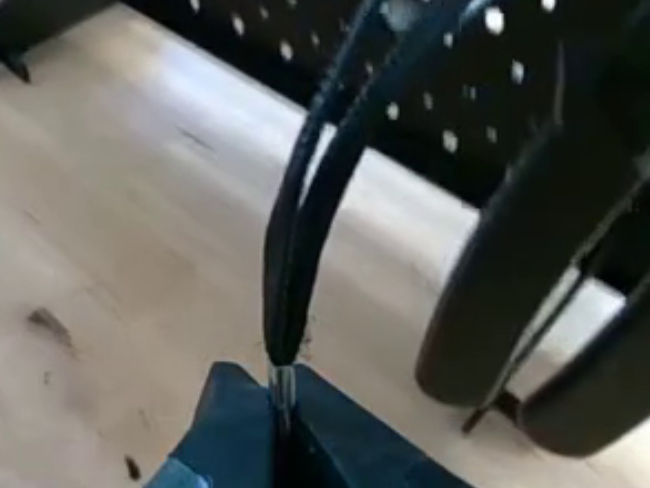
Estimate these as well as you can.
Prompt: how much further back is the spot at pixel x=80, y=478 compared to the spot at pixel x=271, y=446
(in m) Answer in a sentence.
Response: It's 0.121 m deeper.

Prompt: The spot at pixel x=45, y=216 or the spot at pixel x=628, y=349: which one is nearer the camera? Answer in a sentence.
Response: The spot at pixel x=628, y=349 is nearer.

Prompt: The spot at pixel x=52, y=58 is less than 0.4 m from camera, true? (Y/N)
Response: Y

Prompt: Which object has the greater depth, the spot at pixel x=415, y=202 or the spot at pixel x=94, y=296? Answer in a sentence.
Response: The spot at pixel x=415, y=202 is more distant.

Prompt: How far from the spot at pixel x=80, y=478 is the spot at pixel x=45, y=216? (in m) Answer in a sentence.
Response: They're about 0.106 m apart.

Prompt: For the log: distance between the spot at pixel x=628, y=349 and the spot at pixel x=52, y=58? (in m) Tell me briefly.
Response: roughly 0.276 m

